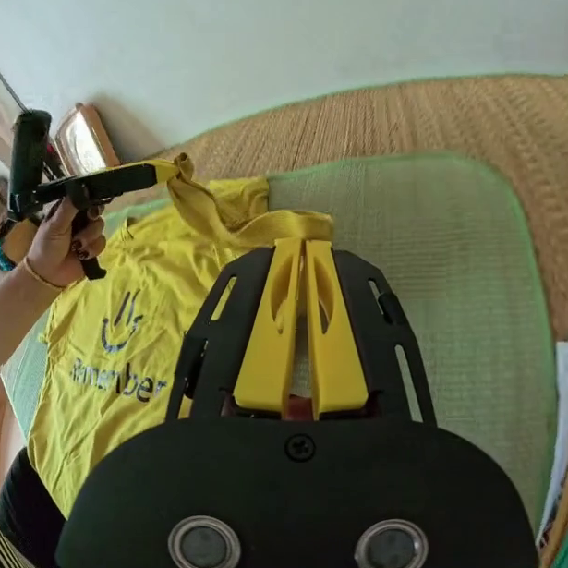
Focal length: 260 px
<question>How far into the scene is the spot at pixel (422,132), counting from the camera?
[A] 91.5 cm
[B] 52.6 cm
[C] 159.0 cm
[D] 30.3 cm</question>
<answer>D</answer>
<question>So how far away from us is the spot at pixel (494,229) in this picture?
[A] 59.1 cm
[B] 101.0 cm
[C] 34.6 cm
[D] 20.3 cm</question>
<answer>D</answer>
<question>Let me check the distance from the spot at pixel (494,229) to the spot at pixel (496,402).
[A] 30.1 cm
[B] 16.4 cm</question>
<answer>B</answer>
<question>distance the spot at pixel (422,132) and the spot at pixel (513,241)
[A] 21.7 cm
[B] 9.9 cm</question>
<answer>A</answer>
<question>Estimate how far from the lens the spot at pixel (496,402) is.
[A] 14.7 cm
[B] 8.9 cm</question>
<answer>A</answer>
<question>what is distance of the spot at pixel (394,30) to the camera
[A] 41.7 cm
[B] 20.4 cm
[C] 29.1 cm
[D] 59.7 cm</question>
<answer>C</answer>
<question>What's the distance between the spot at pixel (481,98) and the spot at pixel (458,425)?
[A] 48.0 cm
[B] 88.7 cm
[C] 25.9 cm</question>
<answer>A</answer>
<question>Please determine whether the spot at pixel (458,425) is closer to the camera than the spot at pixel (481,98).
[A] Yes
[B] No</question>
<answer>A</answer>
